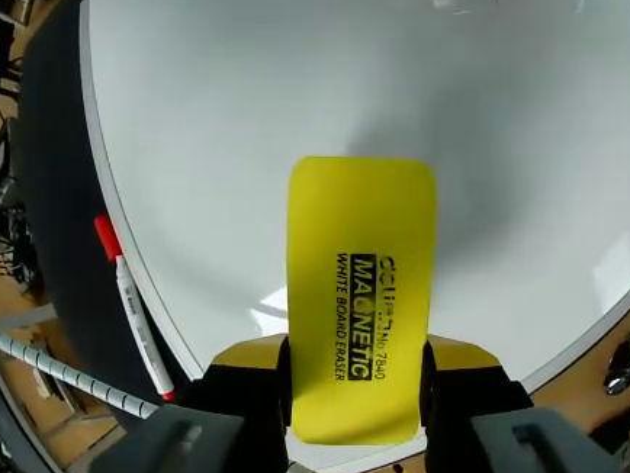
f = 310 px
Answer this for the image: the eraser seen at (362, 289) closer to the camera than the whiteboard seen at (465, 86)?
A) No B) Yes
B
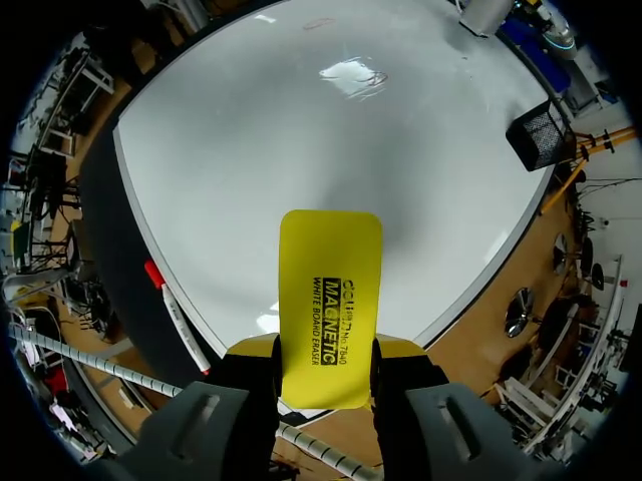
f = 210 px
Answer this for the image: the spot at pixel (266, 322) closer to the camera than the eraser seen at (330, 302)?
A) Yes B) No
B
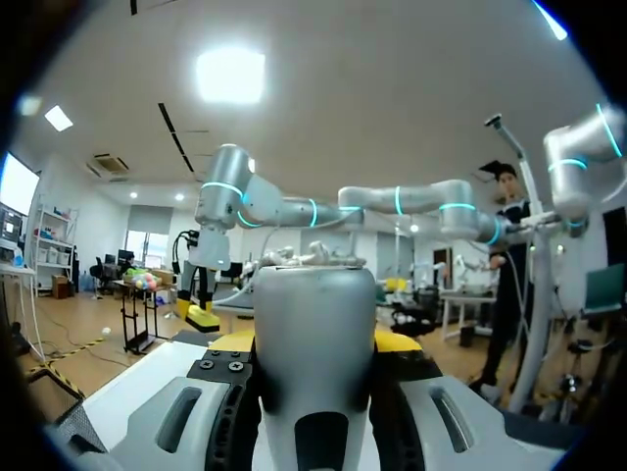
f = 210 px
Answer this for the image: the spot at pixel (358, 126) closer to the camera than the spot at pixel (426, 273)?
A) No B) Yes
B
